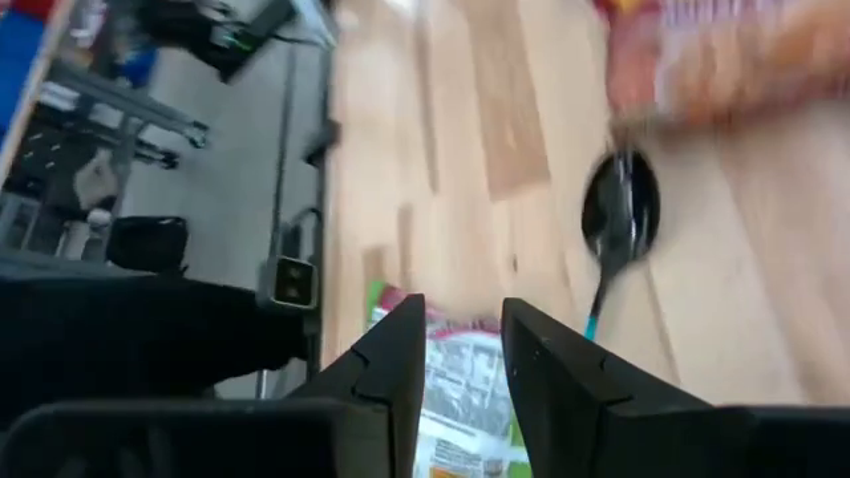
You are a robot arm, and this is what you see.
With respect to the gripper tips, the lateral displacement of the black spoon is 9 cm to the right.
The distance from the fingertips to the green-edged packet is 15 cm.
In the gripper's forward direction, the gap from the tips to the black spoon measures 12 cm.
